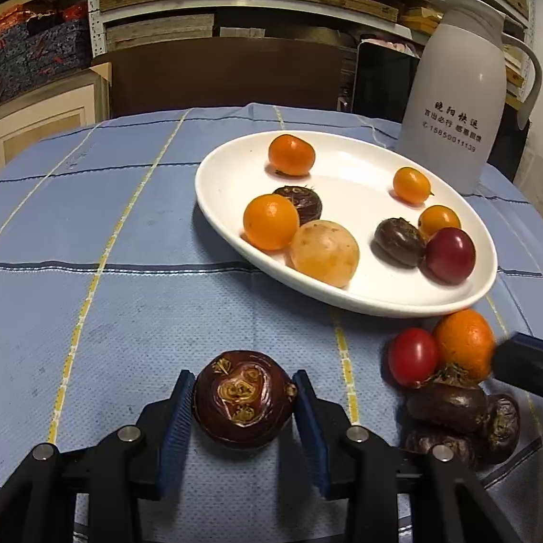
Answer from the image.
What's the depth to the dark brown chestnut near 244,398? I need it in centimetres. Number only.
10.4
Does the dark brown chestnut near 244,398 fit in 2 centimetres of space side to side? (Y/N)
N.
